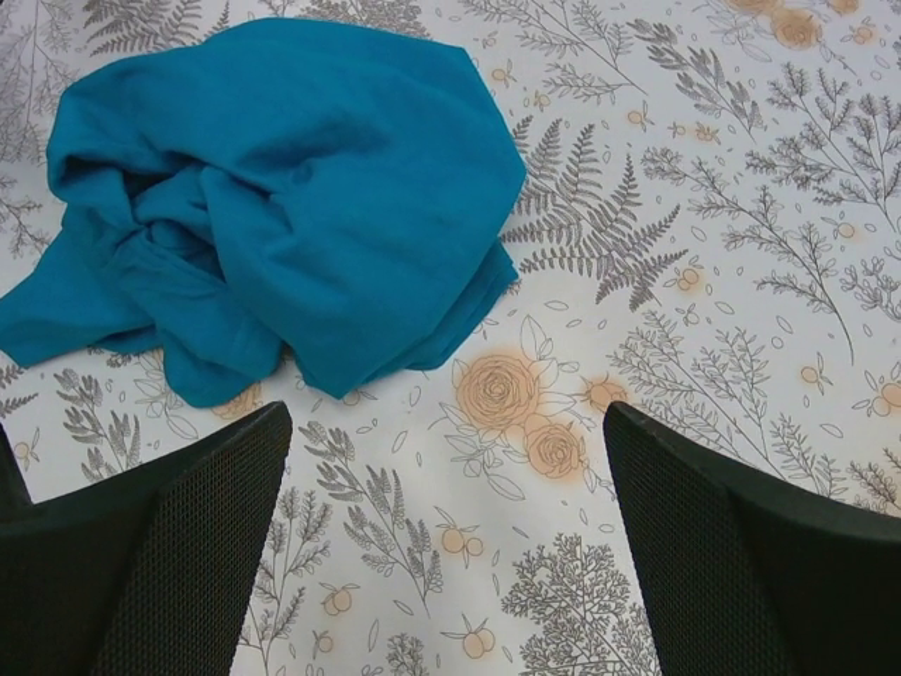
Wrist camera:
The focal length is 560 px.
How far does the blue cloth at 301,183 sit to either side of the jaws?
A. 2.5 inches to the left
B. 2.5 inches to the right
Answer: A
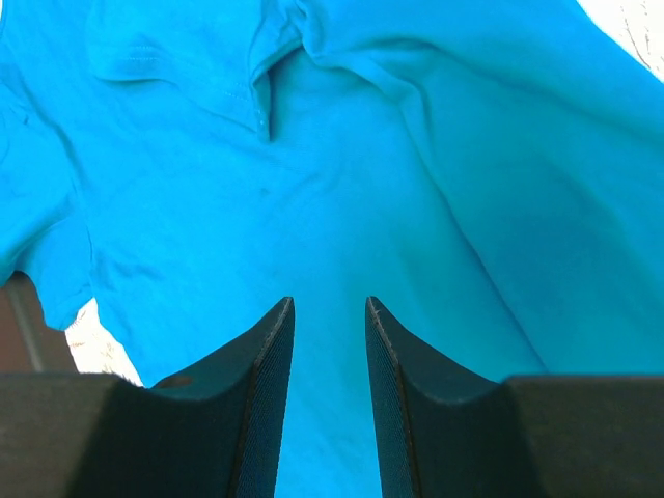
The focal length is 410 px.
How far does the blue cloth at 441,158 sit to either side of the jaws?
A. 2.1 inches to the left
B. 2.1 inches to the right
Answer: B
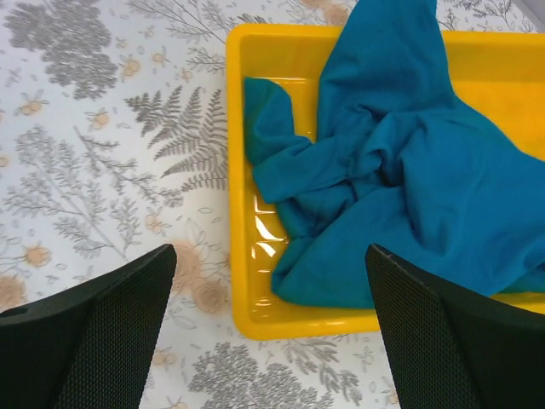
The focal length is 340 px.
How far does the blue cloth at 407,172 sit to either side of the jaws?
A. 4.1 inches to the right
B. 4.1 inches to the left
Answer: A
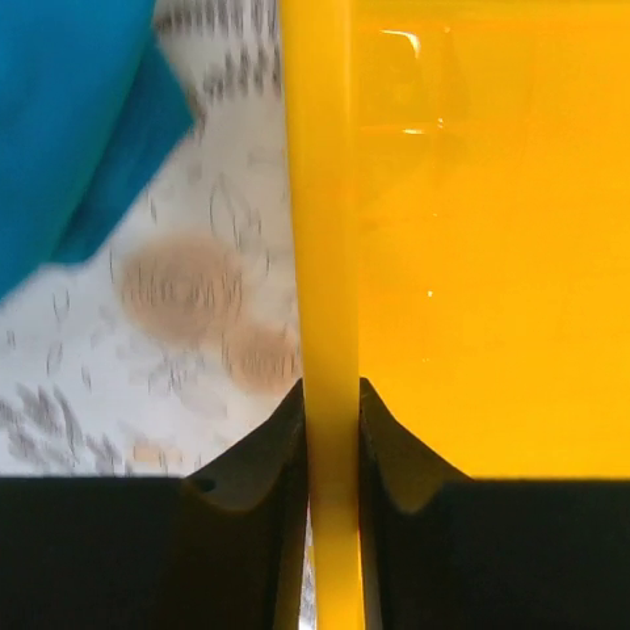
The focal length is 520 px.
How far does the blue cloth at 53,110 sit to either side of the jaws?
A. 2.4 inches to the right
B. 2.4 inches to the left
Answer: B
